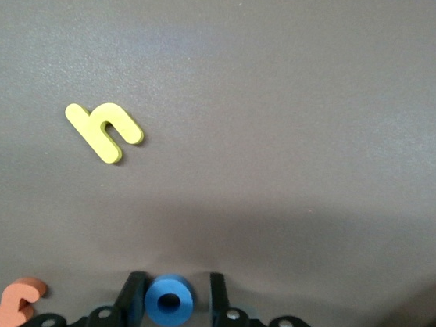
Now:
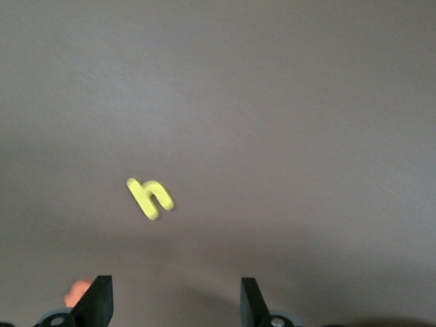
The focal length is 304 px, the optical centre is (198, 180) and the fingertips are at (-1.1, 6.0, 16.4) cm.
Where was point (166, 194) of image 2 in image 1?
[131, 122]
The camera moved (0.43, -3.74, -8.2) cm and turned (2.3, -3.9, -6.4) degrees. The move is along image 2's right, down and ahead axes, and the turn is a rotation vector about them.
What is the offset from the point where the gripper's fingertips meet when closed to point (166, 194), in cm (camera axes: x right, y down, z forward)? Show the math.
In image 1: (131, 122)
Lens distortion: small
Corrected for the turn = (131, 122) rotated by (-2.3, 3.9, 6.4) degrees = (159, 129)
Shift in y = 129 − 194 = -65 px
Pixels from centre = 129 − 180 = -51 px
Depth = (focal length × move down − pixels from centre × move ahead) / shift = (304 × (-3.74) − (-51) × (-8.2)) / (-65) = (-1136.96 − 418.2) / (-65) = -1555.16 / (-65) = 23.9 cm
Right of the camera = (x − centre x) × depth / focal length = (166 − 198) × 23.9 / 304 = -2.5 cm
Down from the camera = (y − centre y) × depth / focal length = (194 − 180) × 23.9 / 304 = 1.1 cm
From the fingertips = (right, down, depth) − fingertips = (-2.5, 1.1, 23.9) − (-1.1, 6.0, 16.4) = (-1.4, -4.9, 7.5) cm
If I closed now, would that point be between the fingertips? no
